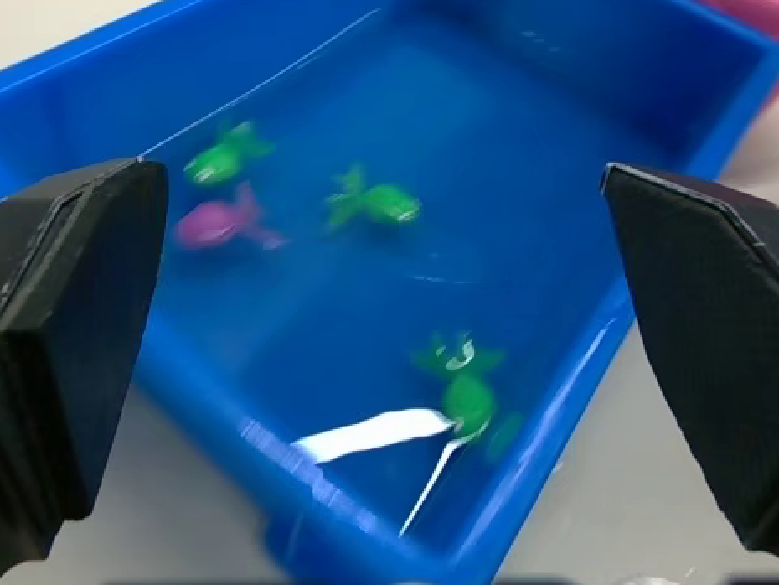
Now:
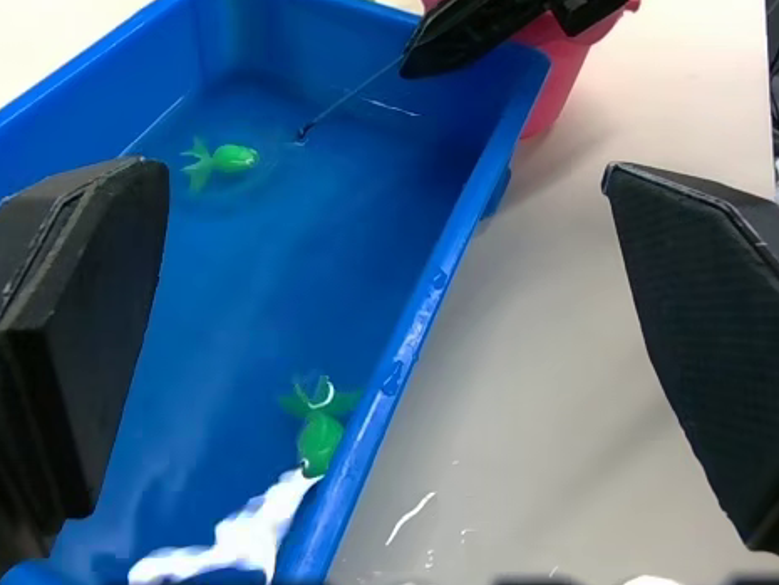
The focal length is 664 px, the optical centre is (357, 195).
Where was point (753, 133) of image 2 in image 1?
out of view
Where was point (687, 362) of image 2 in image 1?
on the gripper
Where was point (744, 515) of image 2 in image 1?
on the gripper
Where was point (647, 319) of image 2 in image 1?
on the gripper
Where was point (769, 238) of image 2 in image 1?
on the gripper
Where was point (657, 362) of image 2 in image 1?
on the gripper
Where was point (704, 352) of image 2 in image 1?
on the gripper
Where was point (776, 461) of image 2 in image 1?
on the gripper
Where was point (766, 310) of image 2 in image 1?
on the gripper
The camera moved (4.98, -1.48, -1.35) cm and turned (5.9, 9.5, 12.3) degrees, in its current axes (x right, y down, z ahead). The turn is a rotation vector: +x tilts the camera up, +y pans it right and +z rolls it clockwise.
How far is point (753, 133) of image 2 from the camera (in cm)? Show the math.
Same point in image 1: out of view, so can't triangulate
Depth by eye: about 42.2 cm
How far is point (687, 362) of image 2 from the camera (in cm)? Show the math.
Same point in image 1: it moves with the camera, so can't triangulate
Depth by eye: about 7.9 cm
